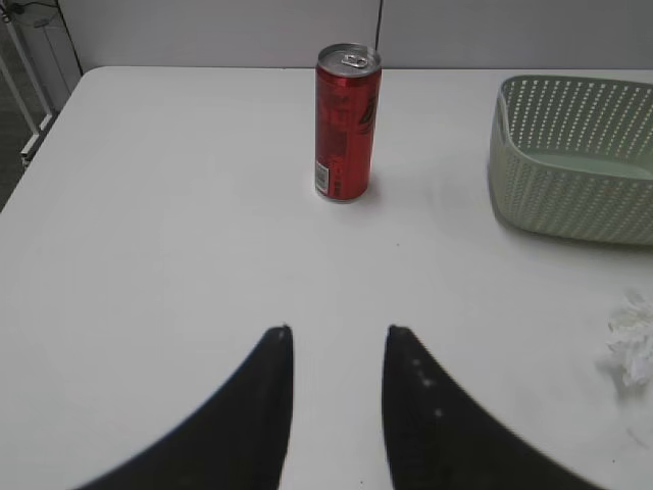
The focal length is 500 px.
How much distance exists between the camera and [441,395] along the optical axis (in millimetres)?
86

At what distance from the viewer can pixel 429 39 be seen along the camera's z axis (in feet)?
2.248

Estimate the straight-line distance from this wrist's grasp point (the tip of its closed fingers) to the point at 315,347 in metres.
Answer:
0.264

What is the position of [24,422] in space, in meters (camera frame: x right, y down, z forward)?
(-0.202, 0.130, 0.339)

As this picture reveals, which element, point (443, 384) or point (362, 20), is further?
point (362, 20)

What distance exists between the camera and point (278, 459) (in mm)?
99

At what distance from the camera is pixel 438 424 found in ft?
0.255

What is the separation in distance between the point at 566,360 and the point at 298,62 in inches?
19.88

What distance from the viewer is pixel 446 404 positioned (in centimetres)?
8.3

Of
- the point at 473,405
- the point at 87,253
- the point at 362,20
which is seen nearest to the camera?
the point at 473,405

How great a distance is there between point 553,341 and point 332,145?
9.30 inches

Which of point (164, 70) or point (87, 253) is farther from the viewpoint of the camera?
point (164, 70)

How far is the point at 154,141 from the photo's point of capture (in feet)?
1.822

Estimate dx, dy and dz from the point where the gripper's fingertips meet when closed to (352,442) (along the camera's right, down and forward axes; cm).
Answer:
(1.4, 10.5, 21.1)

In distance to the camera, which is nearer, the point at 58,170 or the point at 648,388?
the point at 648,388

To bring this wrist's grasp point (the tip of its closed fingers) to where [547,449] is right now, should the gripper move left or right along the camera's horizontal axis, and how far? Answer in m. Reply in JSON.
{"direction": "right", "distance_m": 0.140}

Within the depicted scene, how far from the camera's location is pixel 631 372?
35.3 cm

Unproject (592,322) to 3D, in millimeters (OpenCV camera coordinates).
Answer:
(207, 73, 395)

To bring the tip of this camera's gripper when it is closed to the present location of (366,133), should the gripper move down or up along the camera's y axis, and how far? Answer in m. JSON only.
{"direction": "up", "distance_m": 0.118}

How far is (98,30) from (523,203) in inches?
21.81

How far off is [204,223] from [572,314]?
1.062 feet

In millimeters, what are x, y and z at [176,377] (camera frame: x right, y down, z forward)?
(-108, 106, 361)

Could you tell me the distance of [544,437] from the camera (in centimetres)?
33.3

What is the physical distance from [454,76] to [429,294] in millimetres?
364

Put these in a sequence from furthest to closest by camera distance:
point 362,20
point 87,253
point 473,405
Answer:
point 362,20 > point 87,253 > point 473,405

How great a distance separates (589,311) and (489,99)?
1.033 ft

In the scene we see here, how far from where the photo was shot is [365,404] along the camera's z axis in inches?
13.70
